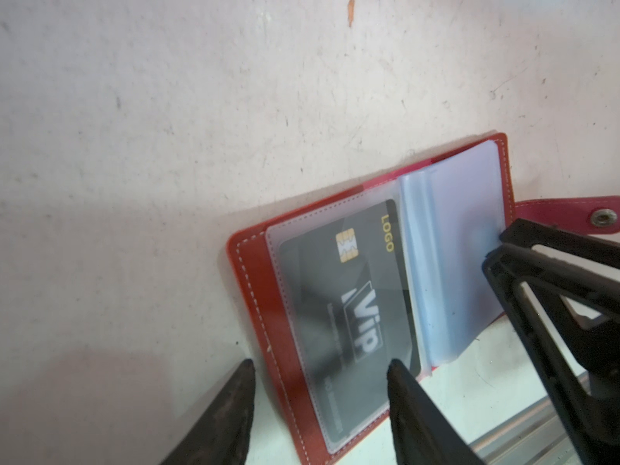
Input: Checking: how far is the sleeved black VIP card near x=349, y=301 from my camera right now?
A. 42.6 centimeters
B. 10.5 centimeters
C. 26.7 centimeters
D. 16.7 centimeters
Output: B
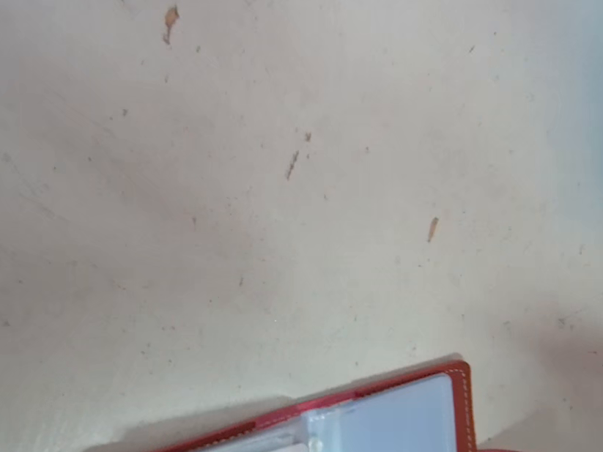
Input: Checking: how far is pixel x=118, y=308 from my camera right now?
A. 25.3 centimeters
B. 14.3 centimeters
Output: B
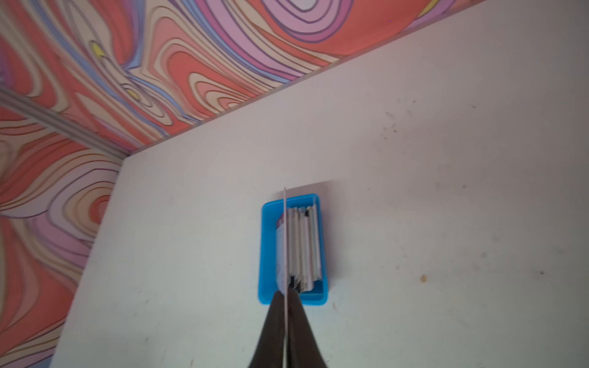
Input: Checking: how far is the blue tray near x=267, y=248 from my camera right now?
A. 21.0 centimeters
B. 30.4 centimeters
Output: B
